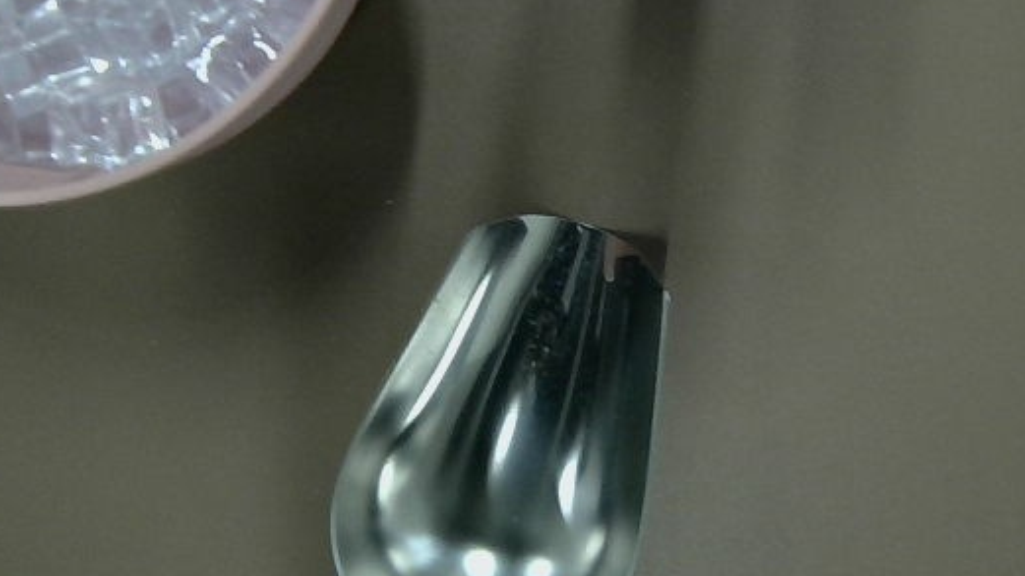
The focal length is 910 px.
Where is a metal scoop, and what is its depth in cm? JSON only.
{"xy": [500, 457], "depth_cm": 29.7}
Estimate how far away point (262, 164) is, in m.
0.321
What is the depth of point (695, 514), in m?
0.324
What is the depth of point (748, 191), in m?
0.315
